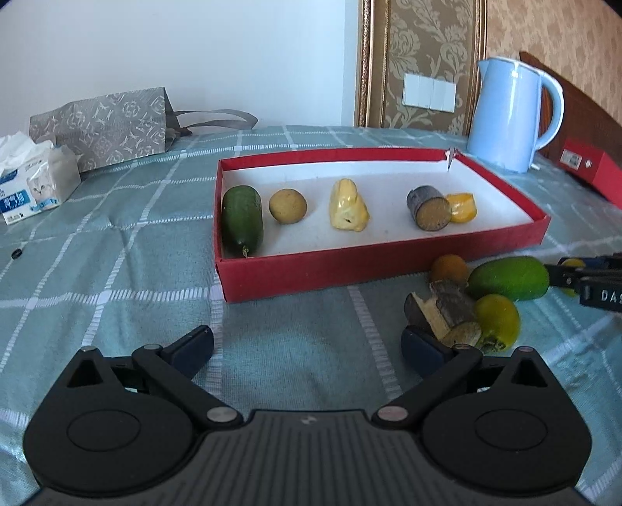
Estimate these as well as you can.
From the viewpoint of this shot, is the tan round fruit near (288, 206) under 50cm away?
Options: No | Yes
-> Yes
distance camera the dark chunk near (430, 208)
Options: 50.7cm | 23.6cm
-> 23.6cm
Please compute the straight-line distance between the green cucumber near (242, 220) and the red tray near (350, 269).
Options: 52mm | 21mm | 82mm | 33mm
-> 82mm
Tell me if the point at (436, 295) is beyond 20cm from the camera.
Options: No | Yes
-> No
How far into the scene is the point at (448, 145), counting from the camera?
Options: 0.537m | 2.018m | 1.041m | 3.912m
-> 0.537m
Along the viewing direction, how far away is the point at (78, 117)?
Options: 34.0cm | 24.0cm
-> 34.0cm
